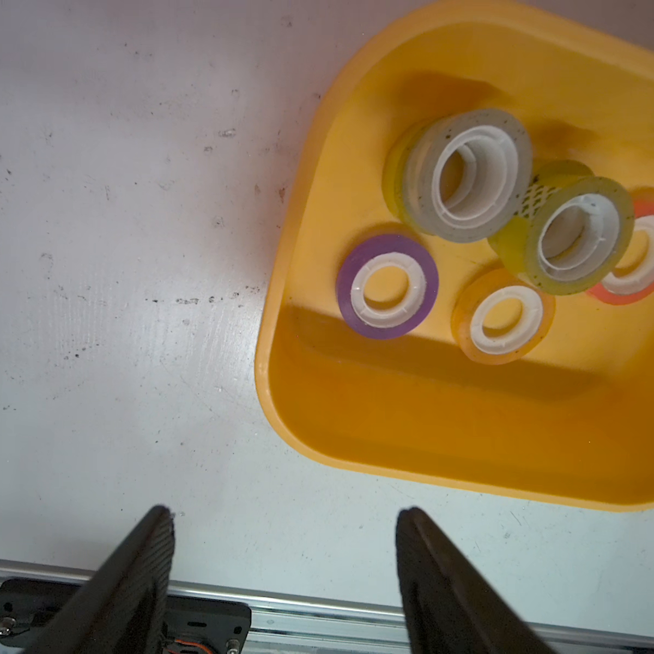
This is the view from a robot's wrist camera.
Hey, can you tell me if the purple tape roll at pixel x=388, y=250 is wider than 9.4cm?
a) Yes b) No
b

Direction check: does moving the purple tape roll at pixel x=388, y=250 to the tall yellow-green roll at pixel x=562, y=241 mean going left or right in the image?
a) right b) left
a

